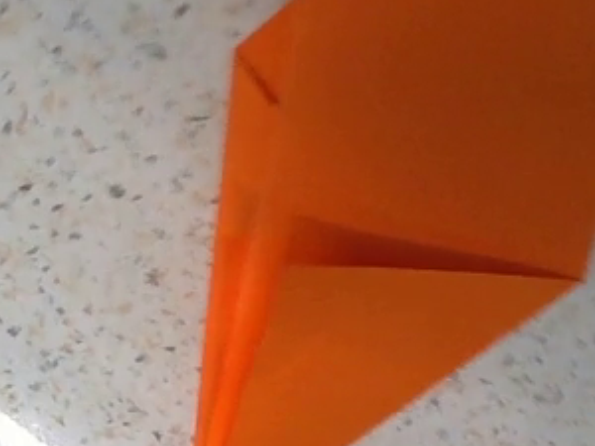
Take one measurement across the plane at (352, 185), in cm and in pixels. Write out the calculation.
True span ≈ 10.6 cm
Edge pixels: (224, 143), (588, 263)
Apparent span = √((588 − 224)² + (263 − 143)²) = 383 px
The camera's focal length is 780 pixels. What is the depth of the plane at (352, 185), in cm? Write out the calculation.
Depth = focal length × true span / apparent span = 780 × 10.6 / 383 = 21.6 cm
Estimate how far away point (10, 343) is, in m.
0.207
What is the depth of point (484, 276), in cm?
20.8
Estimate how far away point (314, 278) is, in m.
0.184
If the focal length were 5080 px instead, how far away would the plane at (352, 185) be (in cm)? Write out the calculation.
Depth = focal length × true span / apparent span = 5080 × 10.6 / 383 = 140.6 cm
